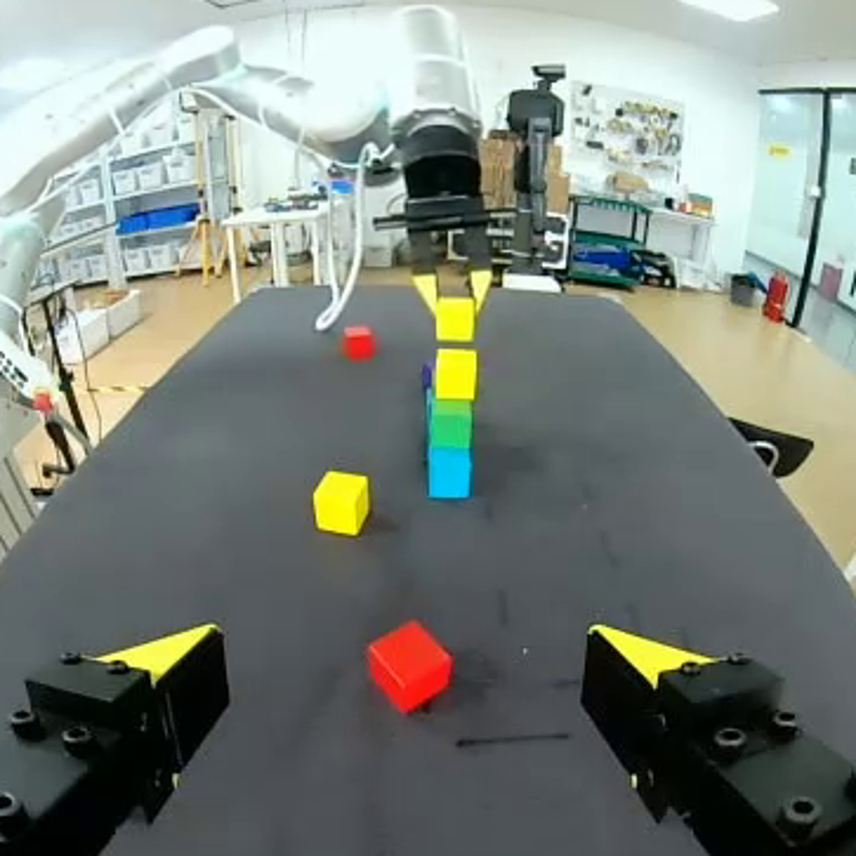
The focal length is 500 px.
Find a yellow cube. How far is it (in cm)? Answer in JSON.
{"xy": [343, 498], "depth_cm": 33.2}
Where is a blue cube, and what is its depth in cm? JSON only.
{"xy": [446, 463], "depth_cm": 37.1}
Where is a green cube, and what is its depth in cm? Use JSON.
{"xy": [446, 416], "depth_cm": 36.9}
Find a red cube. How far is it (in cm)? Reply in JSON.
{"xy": [411, 663], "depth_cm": 22.7}
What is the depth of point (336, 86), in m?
0.428
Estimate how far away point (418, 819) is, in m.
0.185
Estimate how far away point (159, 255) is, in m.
4.026
